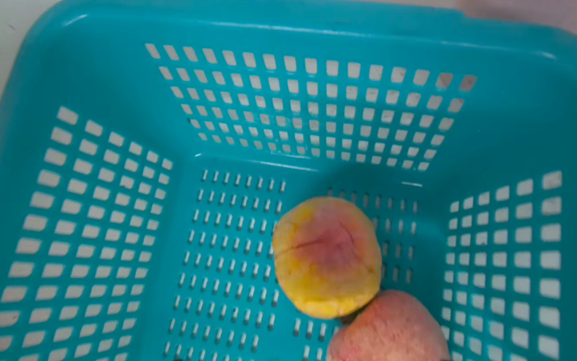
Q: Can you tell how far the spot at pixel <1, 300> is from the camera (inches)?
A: 5.4 inches.
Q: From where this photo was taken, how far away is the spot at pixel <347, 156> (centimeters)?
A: 20.5 centimeters.
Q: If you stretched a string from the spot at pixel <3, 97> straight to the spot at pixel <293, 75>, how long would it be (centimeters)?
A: 13.5 centimeters.
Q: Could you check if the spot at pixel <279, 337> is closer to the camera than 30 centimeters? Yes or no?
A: Yes.
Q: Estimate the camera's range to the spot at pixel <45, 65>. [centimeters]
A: 15.6 centimeters.
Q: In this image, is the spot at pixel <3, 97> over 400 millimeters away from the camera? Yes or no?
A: No.
